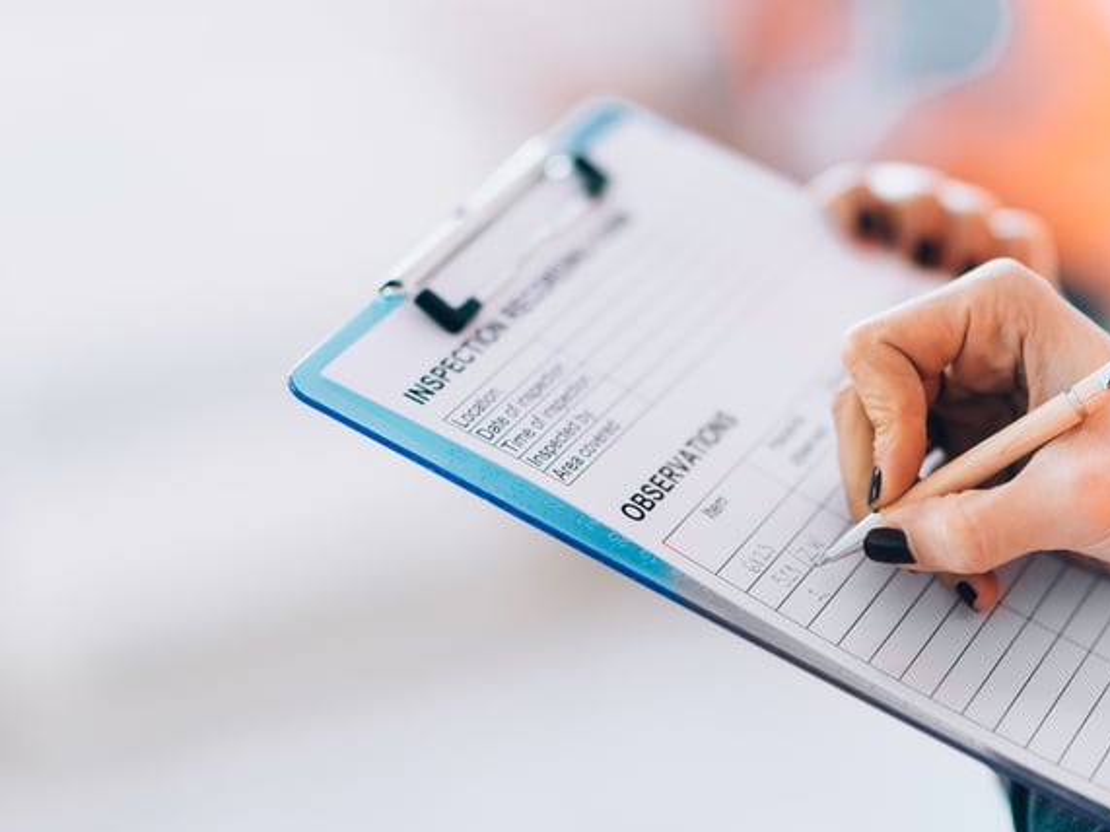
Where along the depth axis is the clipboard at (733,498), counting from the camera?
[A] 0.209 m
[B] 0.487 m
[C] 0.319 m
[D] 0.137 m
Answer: B
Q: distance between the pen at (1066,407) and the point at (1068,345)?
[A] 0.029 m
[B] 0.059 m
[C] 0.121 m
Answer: A
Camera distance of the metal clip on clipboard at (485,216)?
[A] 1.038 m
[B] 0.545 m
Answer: B
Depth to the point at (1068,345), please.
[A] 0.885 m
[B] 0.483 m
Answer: B
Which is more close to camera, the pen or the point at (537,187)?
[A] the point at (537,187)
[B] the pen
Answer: B
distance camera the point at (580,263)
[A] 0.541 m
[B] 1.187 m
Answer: A
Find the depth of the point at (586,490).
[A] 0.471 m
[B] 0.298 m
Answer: A
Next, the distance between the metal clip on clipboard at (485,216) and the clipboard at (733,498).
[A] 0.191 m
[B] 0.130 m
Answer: B
